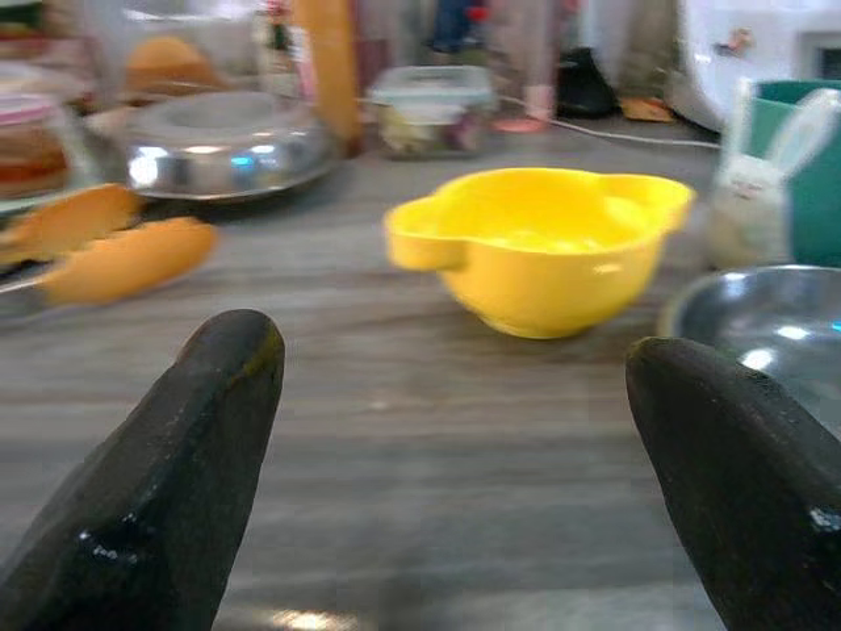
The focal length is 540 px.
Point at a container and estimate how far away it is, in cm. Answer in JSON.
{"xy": [434, 108], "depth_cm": 47.0}
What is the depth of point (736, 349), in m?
0.229
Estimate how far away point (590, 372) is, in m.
0.234
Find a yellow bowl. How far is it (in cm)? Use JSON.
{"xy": [568, 263], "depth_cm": 20.6}
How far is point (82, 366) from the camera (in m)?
0.251
